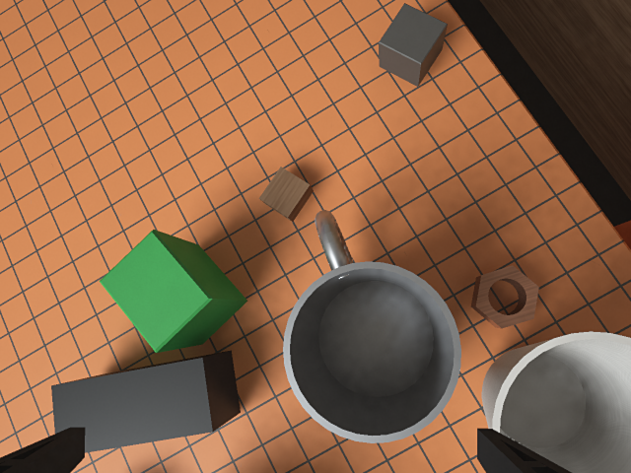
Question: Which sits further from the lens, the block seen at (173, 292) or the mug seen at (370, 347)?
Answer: the mug

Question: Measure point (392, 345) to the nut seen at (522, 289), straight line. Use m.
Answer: ~0.083 m

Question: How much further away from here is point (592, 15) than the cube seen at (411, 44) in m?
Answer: ~0.430 m

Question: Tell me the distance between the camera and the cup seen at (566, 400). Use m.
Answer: ~0.268 m

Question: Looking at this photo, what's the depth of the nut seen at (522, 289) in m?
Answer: ~0.273 m

